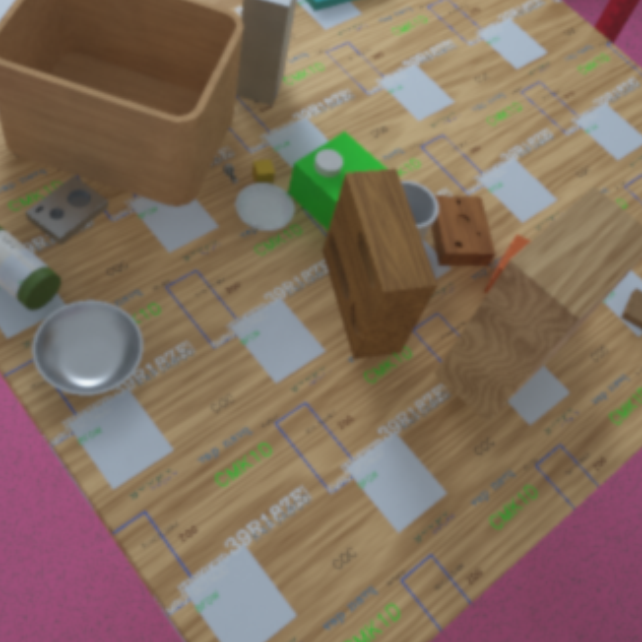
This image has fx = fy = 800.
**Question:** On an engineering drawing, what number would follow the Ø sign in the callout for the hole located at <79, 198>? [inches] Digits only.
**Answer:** 1.1

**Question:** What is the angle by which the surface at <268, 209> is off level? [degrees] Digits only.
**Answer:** 2

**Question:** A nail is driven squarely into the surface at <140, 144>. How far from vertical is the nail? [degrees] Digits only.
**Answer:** 90

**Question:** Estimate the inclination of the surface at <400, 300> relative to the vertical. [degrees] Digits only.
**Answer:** 1

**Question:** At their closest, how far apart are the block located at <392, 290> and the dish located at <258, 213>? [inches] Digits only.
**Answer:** 2.2

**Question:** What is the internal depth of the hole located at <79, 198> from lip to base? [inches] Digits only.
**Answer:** 0.5

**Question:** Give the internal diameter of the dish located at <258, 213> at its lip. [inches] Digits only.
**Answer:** 2.6

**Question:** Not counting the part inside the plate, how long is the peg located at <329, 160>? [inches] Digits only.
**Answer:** 0.5

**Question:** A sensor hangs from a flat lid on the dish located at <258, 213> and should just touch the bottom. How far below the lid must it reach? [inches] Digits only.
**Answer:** 0.4

